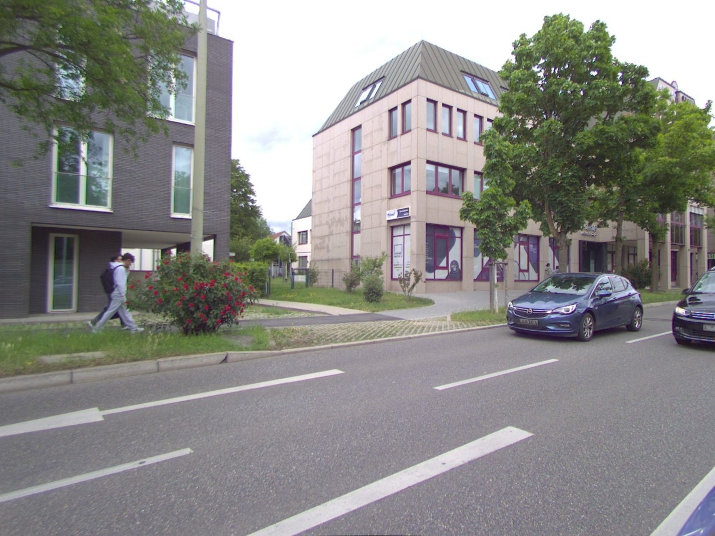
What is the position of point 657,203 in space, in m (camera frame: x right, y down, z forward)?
(16.30, -3.39, 23.38)

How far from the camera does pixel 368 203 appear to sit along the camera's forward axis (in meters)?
27.0

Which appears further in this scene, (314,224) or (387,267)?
(314,224)

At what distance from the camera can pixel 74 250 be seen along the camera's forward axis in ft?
53.5

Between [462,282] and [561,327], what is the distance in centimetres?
1628

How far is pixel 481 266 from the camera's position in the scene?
26.3 m

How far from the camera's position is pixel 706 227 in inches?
1449

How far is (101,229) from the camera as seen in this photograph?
654 inches

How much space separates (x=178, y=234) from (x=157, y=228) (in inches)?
83.0

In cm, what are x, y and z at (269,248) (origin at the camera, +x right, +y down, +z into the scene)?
(-641, -136, 3266)

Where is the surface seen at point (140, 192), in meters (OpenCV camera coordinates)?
(-7.64, -2.57, 15.97)

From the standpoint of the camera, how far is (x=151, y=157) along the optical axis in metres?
16.2

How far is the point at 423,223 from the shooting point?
23.2 m

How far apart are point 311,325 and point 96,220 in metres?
8.79

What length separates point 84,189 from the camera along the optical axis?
50.4 ft

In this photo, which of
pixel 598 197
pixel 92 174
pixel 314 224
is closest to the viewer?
pixel 92 174

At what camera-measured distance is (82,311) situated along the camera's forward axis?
640 inches

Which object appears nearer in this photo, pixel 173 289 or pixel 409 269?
pixel 173 289

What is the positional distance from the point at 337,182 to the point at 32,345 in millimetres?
24207

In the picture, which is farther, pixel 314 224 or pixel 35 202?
pixel 314 224

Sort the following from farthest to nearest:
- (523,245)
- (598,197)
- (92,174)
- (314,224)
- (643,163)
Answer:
(314,224) > (523,245) > (598,197) > (643,163) > (92,174)

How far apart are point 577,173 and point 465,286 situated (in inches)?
388

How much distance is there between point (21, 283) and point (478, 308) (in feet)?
48.3
